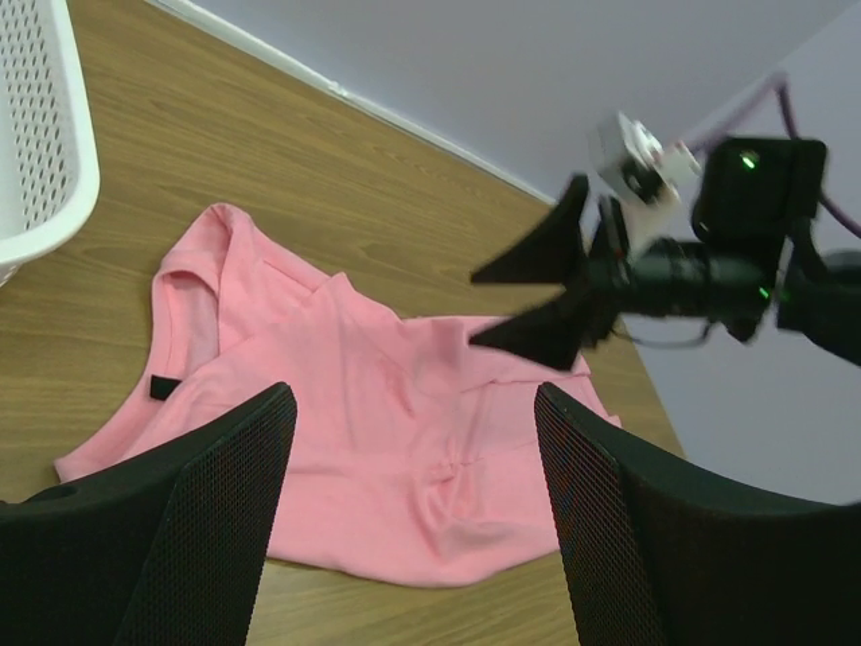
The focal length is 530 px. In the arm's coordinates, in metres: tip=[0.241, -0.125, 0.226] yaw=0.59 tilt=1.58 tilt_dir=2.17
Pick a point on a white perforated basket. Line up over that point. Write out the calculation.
White perforated basket: at (49, 164)
Going straight down, the gripper lands at: (162, 565)
Offset right in the image ~ -0.137 m
Offset up in the image ~ 0.176 m
Image right, in the arm's axes = (cos(yaw), sin(yaw)) = (cos(0.59), sin(0.59)) = (0.831, 0.556)
Image up, in the arm's axes = (-sin(yaw), cos(yaw)) = (-0.556, 0.831)
Move = offset right * image right + offset up * image up = -0.137 * (0.831, 0.556) + 0.176 * (-0.556, 0.831) = (-0.212, 0.070) m
New position = tip + move = (0.241, -0.125) + (-0.212, 0.070) = (0.029, -0.055) m
Distance to move = sqrt((-0.212)**2 + 0.070**2) = 0.223 m
Lined up already (within 0.02 m)? 0.223 >= 0.02, so no
